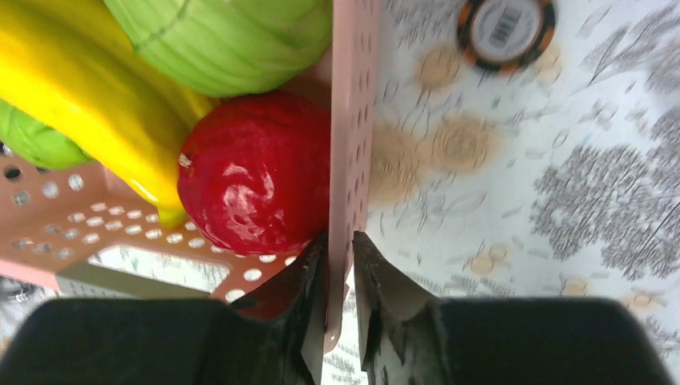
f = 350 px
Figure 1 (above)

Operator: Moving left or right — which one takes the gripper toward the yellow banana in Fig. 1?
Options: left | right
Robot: left
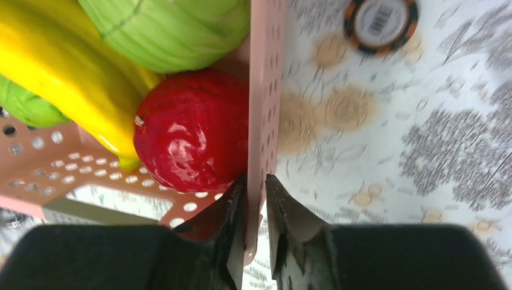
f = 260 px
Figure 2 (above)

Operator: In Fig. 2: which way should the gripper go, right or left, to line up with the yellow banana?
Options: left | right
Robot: left
